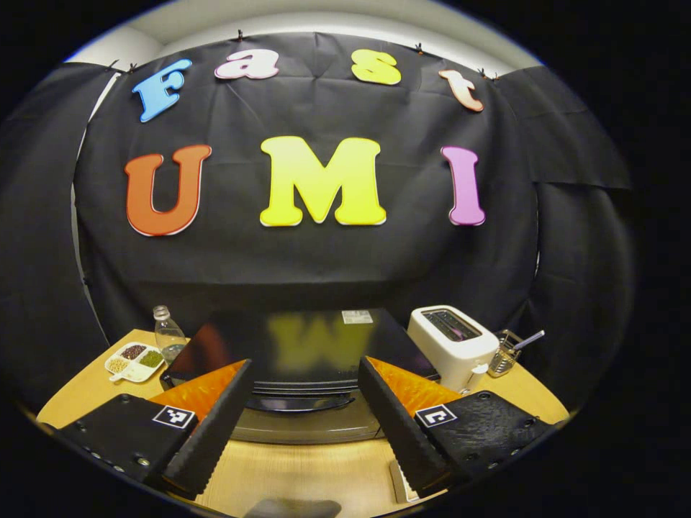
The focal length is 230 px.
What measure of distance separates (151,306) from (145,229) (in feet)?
0.883

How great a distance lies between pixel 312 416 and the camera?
193 mm

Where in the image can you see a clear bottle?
[168,334]

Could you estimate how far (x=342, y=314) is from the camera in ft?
1.197

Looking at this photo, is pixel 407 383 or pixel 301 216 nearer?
pixel 407 383

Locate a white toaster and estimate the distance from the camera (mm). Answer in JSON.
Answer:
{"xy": [452, 344], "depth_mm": 320}

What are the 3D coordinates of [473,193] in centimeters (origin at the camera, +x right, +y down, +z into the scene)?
(41.6, -23.4, 62.7)

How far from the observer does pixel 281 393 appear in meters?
0.180

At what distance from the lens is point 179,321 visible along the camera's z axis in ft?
1.704

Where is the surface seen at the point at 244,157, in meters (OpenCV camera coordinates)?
(-0.257, -0.310, 0.513)

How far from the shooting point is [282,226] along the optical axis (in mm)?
553

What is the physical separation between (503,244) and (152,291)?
1157 millimetres

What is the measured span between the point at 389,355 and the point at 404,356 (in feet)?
0.059

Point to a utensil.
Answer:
(502, 356)

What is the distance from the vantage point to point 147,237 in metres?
0.472

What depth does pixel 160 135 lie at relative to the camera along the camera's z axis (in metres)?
0.434

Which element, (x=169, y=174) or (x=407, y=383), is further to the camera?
(x=169, y=174)

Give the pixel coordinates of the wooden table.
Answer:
[304,471]

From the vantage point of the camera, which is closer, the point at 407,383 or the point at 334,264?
the point at 407,383

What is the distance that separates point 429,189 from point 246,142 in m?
0.529

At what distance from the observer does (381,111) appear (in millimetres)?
568

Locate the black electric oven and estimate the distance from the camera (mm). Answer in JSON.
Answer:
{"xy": [312, 349], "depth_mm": 260}
